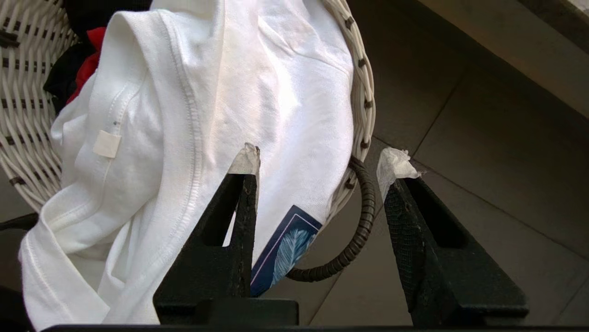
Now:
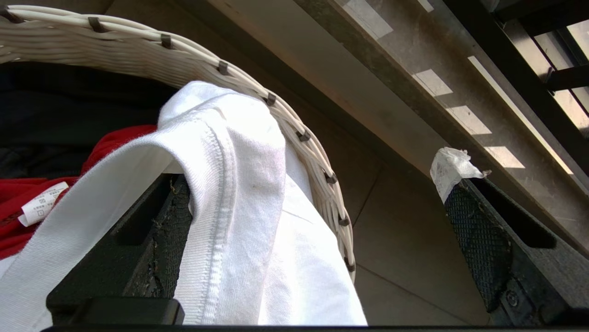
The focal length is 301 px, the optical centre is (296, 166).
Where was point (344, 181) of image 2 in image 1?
[418, 85]
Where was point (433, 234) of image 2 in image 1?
[531, 147]
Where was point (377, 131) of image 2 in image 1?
[453, 21]
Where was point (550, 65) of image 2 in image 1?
out of view
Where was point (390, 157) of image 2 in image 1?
[474, 54]
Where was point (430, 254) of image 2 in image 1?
[525, 170]
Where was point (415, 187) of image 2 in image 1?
[508, 92]
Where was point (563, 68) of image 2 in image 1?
out of view
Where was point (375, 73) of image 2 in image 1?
out of view
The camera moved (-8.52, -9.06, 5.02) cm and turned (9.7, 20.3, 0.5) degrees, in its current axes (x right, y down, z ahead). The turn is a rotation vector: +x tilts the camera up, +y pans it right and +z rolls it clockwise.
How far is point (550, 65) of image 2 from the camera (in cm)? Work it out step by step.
In image 1: out of view, so can't triangulate
Estimated depth ≈ 38.9 cm
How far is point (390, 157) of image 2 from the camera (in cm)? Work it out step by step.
In image 1: (474, 54)
Lens distortion: small
With the camera's turn undone = (474, 54) rotated by (-9.7, -20.3, -0.5) degrees = (346, 118)
Disparity in x = 346 - 390 = -44 px
Pixels from centre = 346 - 296 = 50 px
Depth = (focal length × move right - pixels from centre × move ahead) / disparity = (301 × (-8.52) - 50 × 5.02) / (-44) = (-2564.52 - 251) / (-44) = -2815.52 / (-44) = 64.0 cm
